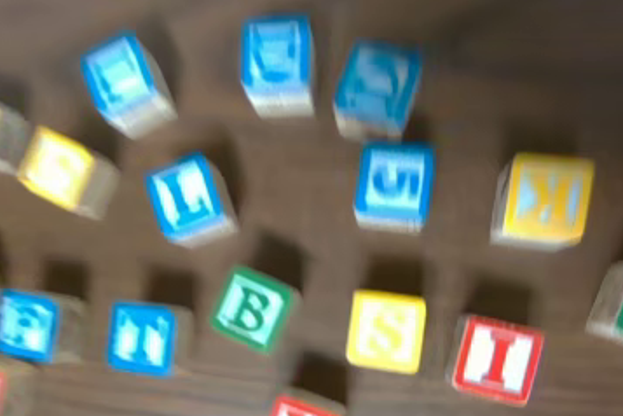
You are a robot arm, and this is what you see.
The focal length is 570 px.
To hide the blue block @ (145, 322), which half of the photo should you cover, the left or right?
left
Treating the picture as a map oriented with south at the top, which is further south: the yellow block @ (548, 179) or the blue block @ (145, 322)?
the yellow block
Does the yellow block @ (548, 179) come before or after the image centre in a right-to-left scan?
before
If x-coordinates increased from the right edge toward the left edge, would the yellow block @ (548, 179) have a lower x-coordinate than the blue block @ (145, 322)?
yes
